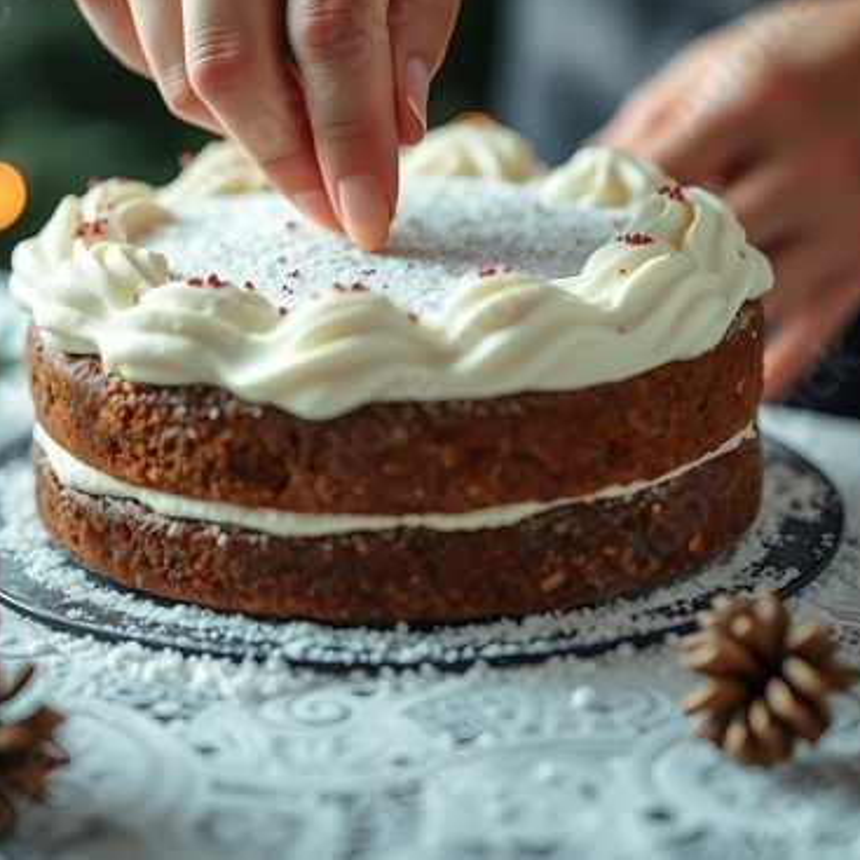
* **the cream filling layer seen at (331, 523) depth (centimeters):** 66.0
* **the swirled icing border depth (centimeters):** 64.6
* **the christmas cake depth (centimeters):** 64.4
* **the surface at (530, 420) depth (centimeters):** 65.2
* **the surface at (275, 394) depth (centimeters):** 64.6
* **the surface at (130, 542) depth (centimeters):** 68.6
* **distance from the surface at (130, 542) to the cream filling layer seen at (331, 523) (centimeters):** 6.1
